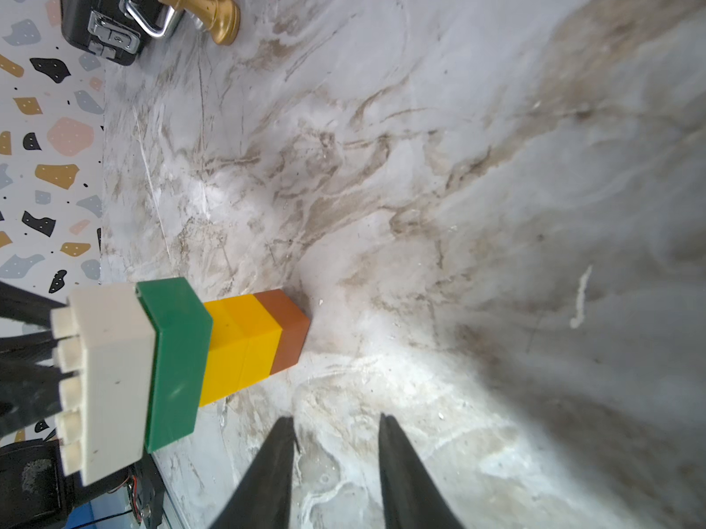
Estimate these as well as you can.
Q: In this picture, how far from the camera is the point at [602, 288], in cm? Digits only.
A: 9.1
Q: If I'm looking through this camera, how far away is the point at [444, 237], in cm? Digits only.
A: 11.9
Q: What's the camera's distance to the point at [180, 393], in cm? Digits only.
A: 11.4
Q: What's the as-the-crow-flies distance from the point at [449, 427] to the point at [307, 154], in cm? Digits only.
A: 14.1
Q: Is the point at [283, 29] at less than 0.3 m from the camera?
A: yes
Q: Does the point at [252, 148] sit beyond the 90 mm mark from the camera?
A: yes
